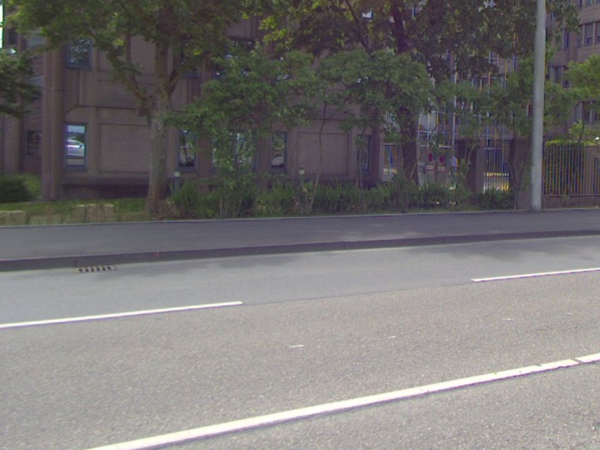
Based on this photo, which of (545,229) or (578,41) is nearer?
(545,229)

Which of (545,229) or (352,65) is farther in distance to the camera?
(352,65)

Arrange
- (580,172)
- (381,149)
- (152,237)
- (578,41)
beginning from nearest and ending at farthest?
(152,237) → (580,172) → (381,149) → (578,41)

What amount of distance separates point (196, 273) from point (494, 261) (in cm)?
410

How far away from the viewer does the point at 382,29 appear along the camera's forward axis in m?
19.8

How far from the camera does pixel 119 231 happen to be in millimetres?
11587

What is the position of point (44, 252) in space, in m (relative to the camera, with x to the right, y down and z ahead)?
(-3.39, 0.32, 9.86)

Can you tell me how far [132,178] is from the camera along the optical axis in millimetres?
26375

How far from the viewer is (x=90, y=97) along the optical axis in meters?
25.7

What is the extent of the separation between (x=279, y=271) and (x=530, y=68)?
393 inches

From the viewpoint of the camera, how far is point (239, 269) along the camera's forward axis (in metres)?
8.98

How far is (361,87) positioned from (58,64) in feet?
47.0

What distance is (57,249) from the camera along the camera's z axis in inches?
391

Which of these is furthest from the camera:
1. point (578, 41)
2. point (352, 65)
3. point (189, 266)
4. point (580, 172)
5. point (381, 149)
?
point (578, 41)

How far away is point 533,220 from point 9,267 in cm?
953

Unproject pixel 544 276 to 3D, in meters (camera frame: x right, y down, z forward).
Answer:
(3.14, 0.66, 8.22)

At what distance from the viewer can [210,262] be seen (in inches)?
384

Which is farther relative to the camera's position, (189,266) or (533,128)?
(533,128)

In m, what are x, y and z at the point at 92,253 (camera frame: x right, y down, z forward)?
(-2.80, 0.35, 9.96)

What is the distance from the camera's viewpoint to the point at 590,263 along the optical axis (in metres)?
9.04

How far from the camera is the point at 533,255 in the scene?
32.4 ft

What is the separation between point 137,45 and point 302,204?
13.6 m

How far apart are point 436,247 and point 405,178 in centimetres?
620
